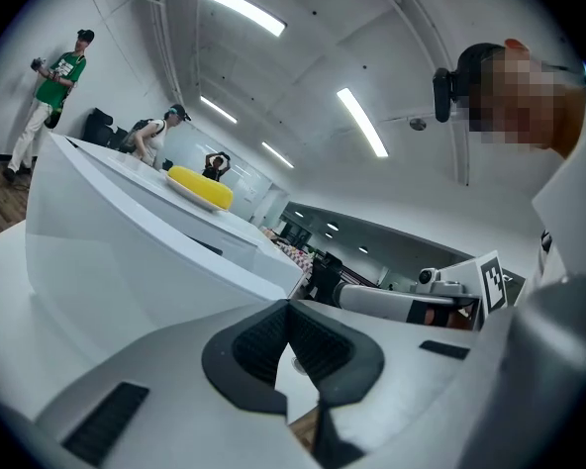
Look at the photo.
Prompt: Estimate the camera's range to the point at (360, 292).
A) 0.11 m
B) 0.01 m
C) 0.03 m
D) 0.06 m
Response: A

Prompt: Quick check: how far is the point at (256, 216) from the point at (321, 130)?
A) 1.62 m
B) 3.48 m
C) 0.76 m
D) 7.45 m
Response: B

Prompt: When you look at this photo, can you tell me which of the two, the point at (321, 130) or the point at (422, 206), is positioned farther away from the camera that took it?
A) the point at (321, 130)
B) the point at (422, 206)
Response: A

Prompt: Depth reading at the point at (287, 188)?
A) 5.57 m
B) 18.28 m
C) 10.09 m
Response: A

